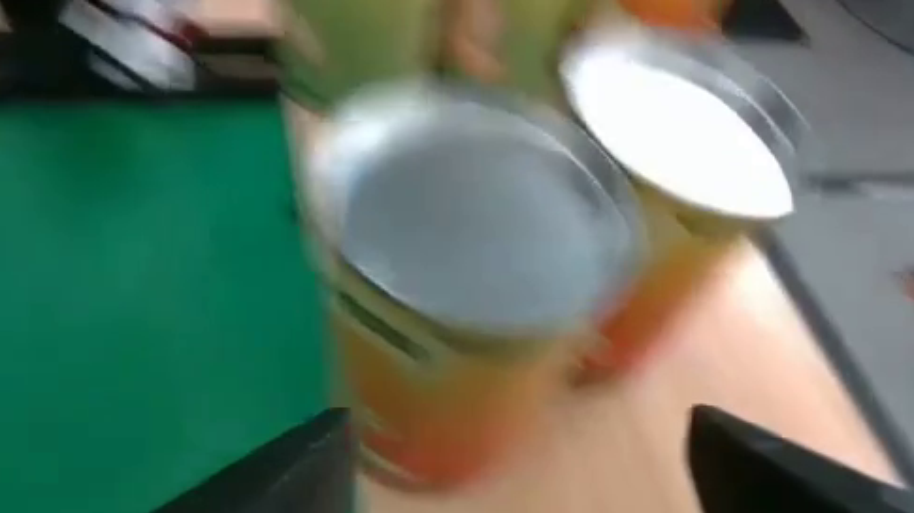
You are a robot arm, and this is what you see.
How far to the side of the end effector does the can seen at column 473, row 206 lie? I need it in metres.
Left: 0.011 metres

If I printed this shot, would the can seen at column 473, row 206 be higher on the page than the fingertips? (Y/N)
Y

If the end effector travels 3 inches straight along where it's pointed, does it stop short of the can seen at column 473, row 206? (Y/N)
N

